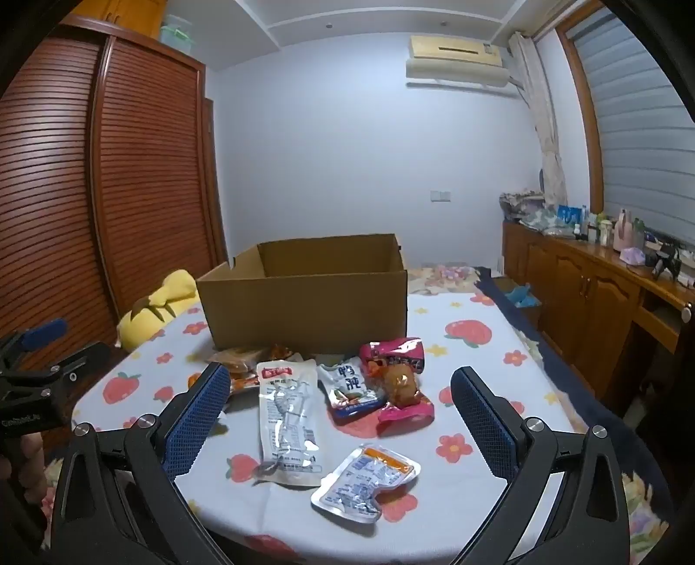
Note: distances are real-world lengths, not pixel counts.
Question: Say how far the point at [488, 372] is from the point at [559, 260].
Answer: About 144.2cm

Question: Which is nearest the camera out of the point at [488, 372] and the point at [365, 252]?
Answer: The point at [488, 372]

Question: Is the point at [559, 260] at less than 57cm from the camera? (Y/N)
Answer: N

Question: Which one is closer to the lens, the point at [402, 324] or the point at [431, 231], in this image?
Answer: The point at [402, 324]

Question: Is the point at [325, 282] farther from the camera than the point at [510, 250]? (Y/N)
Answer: N

